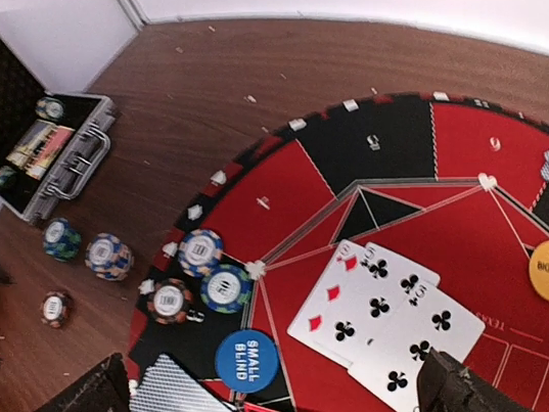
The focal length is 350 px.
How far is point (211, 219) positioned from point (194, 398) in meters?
0.157

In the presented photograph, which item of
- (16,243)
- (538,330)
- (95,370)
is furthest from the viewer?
(16,243)

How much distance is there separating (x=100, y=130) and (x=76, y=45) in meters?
0.277

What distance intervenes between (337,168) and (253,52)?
0.761ft

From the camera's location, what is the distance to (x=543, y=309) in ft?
0.635

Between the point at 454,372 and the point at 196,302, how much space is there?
0.233 meters

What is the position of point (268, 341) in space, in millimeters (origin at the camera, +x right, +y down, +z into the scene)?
(-4, 100, 243)

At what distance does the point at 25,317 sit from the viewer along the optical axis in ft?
1.068

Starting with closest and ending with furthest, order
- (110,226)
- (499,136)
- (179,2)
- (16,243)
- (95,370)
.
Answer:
1. (95,370)
2. (499,136)
3. (110,226)
4. (16,243)
5. (179,2)

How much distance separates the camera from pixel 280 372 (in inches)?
9.12

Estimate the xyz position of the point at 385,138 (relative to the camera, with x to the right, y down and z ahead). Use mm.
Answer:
(103, -62, 305)

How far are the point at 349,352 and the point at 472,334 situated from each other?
89 mm

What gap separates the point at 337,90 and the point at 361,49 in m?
0.078

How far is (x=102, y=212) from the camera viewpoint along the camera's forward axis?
0.366 m

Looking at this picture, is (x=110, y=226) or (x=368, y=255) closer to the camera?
(x=368, y=255)

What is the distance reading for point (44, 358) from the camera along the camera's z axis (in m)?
0.291

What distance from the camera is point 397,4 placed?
388mm

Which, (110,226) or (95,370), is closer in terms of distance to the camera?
(95,370)

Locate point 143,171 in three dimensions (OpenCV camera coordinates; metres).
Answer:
(-0.150, -0.039, 0.378)

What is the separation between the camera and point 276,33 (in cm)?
44.4

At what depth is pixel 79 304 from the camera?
1.026 feet

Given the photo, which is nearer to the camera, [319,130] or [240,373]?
[240,373]

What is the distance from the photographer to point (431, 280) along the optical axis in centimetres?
23.2
